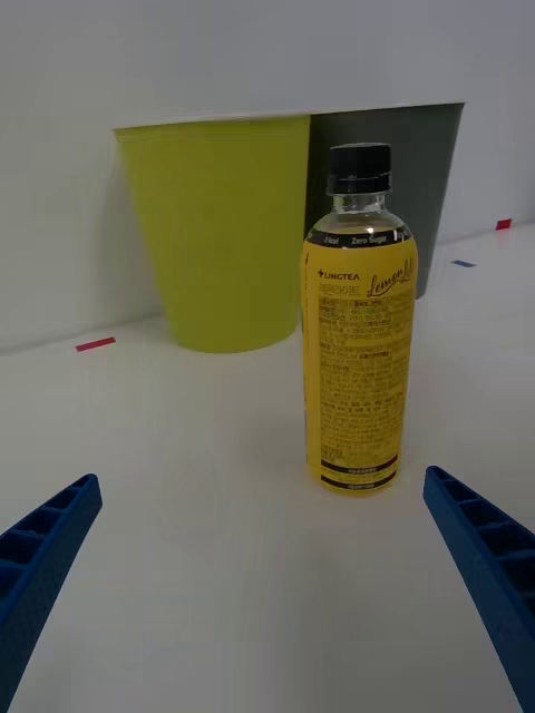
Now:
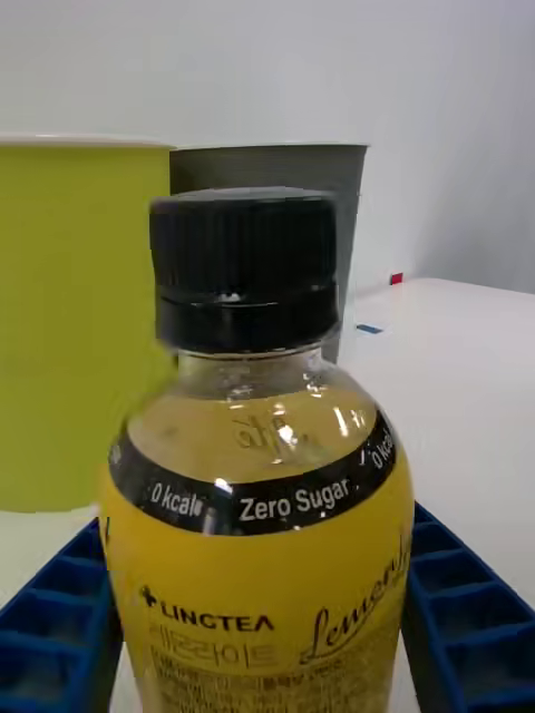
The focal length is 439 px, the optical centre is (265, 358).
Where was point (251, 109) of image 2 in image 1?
[375, 72]
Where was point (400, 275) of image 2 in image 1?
[508, 221]
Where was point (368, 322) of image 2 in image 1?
[463, 259]
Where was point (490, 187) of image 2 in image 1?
out of view
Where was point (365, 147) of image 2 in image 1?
[462, 104]
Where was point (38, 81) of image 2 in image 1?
[223, 66]
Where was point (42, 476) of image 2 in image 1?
[219, 327]
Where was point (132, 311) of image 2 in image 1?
[281, 223]
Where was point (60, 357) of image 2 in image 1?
[239, 248]
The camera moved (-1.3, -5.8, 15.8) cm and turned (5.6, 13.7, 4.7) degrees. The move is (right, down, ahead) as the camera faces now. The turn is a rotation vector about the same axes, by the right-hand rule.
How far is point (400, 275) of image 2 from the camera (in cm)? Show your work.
Same point in image 1: (508, 221)
Lens distortion: small
Corrected for the turn = (508, 221) rotated by (-5.6, -13.7, -4.7) degrees = (372, 264)
Shift in x = 372 − 400 = -28 px
Pixels from centre = 372 − 265 = 107 px
Depth = (focal length × move right − pixels from centre × move ahead) / shift = (439 × (-1.3) − 107 × 15.8) / (-28) = (-570.7 − 1690.6) / (-28) = -2261.3 / (-28) = 80.8 cm
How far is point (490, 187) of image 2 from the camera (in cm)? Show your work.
Same point in image 1: out of view, so can't triangulate
Depth ≈ 88.0 cm
